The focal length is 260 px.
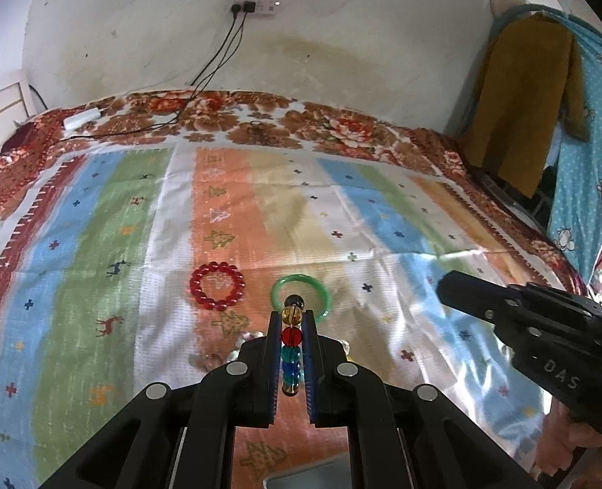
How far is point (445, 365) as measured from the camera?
0.270m

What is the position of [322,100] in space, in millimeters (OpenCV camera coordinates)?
(94, -601, 962)

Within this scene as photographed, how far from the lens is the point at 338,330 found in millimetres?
294

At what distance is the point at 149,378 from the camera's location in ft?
0.613

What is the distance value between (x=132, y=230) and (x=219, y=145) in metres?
0.383

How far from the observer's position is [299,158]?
0.670 metres

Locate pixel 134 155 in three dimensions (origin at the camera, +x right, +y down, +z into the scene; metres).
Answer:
(-0.390, -0.218, 0.499)

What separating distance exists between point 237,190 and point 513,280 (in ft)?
2.245

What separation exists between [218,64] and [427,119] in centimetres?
101.8

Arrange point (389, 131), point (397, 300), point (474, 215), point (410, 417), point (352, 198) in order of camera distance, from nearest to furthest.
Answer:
point (410, 417) → point (397, 300) → point (352, 198) → point (474, 215) → point (389, 131)

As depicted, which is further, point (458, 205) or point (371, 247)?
point (458, 205)

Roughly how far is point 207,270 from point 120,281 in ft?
0.376

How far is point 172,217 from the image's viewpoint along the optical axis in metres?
0.374

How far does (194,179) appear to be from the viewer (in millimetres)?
468

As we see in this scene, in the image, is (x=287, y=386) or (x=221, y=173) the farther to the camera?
(x=221, y=173)

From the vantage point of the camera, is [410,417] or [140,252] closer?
[410,417]

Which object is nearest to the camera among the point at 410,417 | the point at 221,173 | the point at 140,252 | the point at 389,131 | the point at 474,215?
the point at 410,417

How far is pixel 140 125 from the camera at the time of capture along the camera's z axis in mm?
619

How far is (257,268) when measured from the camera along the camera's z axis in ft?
1.109

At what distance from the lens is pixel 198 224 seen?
1.235 feet

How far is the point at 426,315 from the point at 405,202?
14.77 inches

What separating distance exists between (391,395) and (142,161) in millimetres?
614

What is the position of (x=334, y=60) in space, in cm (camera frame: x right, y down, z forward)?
(14.3, -74.3, 85.1)
